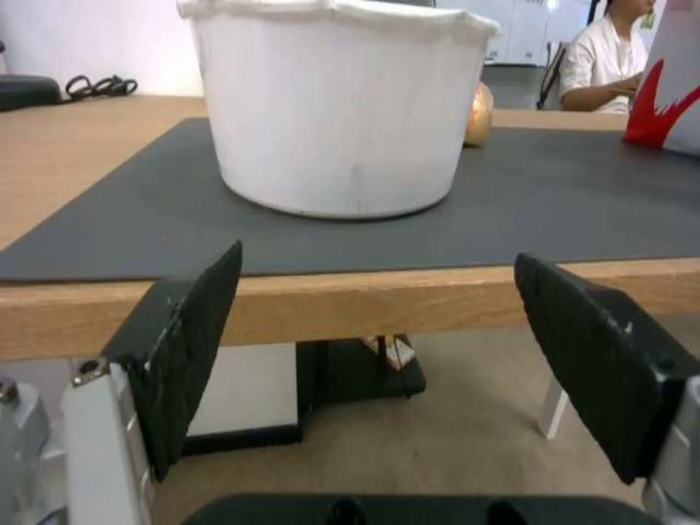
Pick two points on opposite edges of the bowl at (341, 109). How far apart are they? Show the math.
Real size: about 18.3 cm
Edges: (208, 109), (469, 109)
Apparent size = 469 - 208 = 261 px
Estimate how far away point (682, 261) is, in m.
0.240
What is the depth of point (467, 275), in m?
0.215
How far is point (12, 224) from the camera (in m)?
0.223
